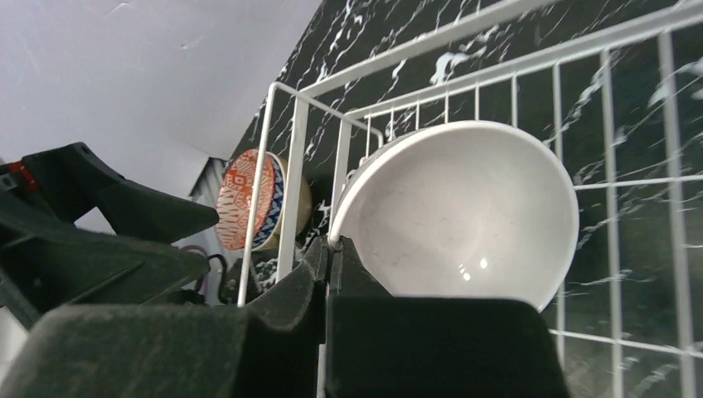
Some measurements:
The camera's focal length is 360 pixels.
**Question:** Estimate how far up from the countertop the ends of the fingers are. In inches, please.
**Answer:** 7.1 inches

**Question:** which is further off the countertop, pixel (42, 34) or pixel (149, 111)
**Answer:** pixel (42, 34)

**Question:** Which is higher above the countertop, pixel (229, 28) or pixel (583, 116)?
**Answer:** pixel (229, 28)

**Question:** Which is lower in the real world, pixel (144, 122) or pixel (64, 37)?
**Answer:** pixel (144, 122)

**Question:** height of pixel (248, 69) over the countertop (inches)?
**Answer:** 1.1 inches

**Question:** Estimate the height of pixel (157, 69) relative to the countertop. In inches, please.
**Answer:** 5.6 inches

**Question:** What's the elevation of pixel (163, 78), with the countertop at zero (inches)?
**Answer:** 5.1 inches

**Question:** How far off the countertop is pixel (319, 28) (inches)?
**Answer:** 0.0 inches

